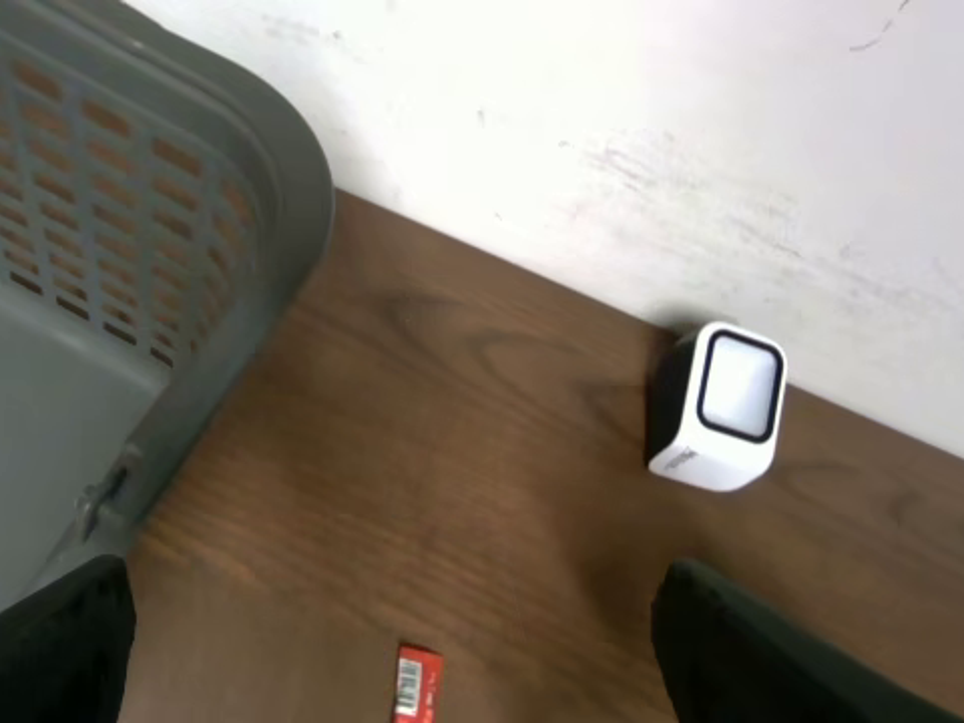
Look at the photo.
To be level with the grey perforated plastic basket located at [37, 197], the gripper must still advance 12.3 inches.
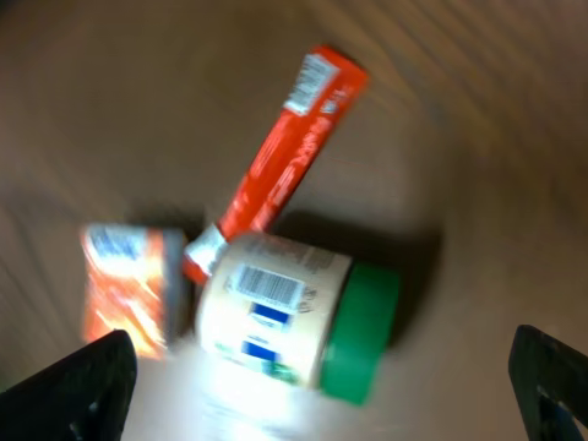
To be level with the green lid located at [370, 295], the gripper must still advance 2.8 inches.
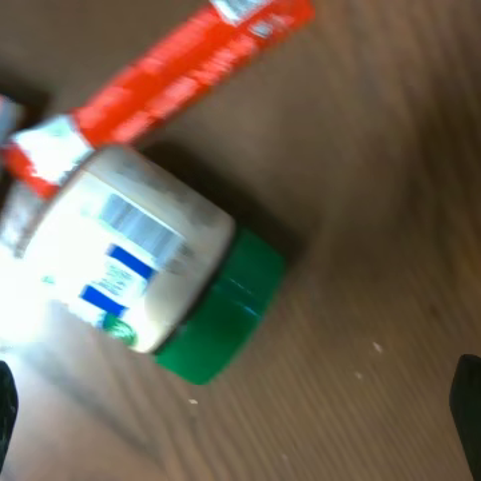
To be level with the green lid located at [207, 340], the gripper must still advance 2.2 inches.
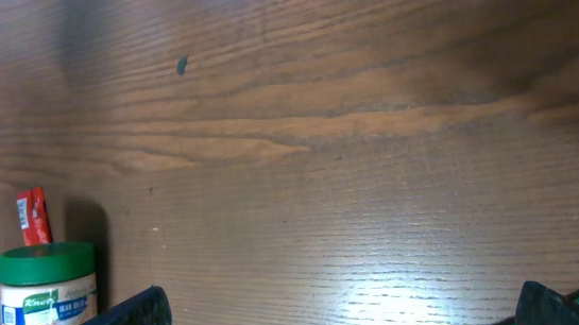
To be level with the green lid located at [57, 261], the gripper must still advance 6.6 inches.
